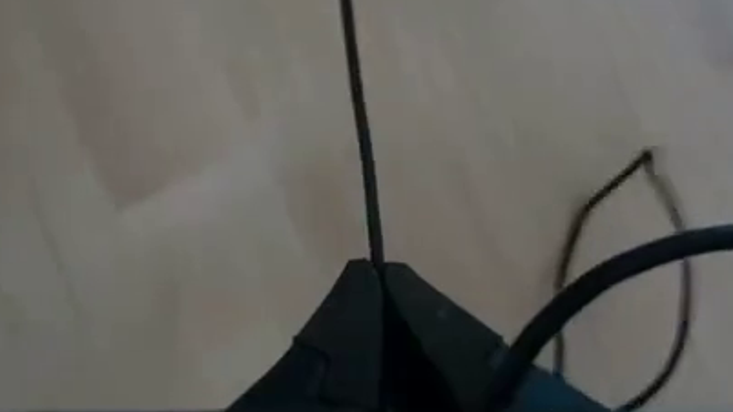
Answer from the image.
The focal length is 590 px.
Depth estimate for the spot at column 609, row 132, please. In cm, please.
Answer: around 16.9 cm
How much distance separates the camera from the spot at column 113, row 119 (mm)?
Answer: around 156 mm
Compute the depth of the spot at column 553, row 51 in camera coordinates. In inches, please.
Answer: around 6.6 in
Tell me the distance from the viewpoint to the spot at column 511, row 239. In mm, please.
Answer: around 167 mm
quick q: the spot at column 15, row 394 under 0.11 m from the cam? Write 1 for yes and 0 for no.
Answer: 0
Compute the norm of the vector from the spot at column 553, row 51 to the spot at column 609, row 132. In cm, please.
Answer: around 2.7 cm
